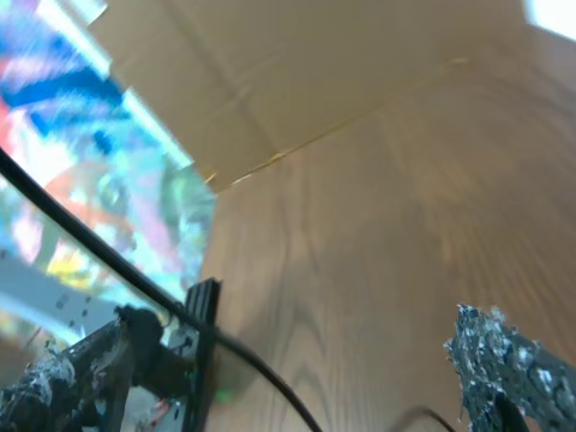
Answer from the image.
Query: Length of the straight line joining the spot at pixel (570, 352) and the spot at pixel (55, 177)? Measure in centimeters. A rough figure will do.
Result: About 110 centimeters.
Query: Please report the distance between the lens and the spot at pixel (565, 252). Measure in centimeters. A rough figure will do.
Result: It's roughly 43 centimeters from the lens.
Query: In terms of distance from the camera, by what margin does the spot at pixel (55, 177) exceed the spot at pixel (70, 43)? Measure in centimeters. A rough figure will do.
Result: By about 19 centimeters.
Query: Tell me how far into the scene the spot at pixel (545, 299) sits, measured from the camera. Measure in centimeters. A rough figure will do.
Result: That's 41 centimeters.
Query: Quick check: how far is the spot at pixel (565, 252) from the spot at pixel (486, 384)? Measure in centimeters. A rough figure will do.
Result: Roughly 44 centimeters.
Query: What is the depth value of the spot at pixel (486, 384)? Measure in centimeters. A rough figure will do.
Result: 8 centimeters from the camera.
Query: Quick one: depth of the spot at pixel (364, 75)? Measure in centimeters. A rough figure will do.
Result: Depth: 86 centimeters.
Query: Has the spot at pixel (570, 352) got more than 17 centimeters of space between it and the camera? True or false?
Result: True.
